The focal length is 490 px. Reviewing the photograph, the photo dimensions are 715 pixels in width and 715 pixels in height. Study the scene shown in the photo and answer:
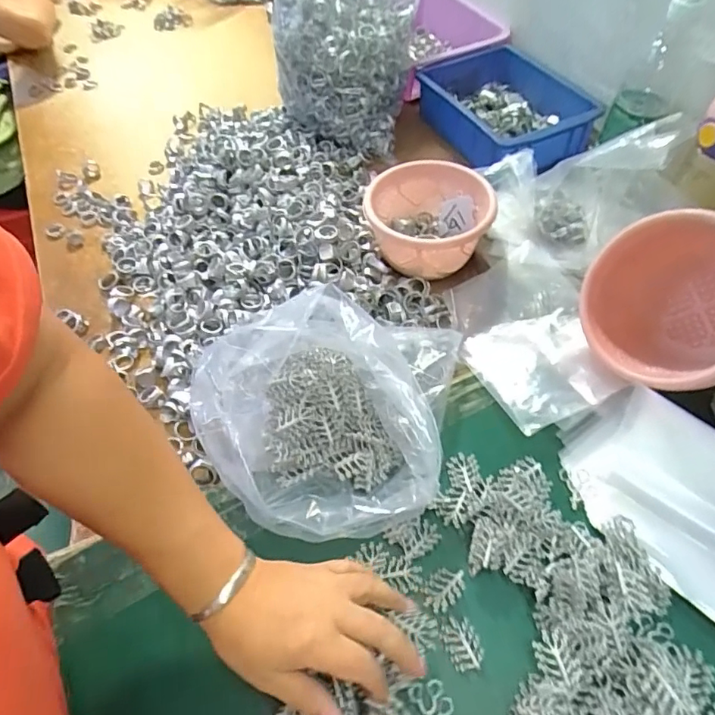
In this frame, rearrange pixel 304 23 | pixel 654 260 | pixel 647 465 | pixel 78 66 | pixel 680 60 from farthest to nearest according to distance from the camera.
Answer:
1. pixel 78 66
2. pixel 304 23
3. pixel 680 60
4. pixel 654 260
5. pixel 647 465

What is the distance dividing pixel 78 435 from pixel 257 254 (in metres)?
0.36

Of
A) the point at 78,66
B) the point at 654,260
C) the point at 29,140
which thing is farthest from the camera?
the point at 78,66

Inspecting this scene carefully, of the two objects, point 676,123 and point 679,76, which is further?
point 679,76

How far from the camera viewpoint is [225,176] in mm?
674

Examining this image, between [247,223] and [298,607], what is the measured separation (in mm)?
462

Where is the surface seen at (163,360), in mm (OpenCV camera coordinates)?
(-213, 3, 541)

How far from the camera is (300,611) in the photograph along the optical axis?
31.9 centimetres

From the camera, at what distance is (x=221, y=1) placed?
46.83 inches

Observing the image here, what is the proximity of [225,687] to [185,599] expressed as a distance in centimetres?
10.9

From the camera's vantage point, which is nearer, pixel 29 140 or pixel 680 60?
pixel 680 60

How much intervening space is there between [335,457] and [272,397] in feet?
0.26

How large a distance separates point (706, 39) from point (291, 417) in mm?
587

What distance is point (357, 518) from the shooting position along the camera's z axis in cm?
40.3

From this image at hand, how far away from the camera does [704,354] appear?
0.47 meters

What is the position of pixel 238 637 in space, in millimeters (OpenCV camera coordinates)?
(-74, 175, 309)

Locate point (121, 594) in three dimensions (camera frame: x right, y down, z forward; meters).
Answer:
(-0.192, 0.193, 0.403)

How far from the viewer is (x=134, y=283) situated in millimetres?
624

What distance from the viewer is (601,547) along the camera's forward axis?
0.39 metres

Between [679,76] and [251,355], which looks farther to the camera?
[679,76]

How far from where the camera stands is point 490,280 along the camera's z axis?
0.56 metres

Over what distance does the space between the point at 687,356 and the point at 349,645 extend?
1.352ft

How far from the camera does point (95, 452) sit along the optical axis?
0.29 meters
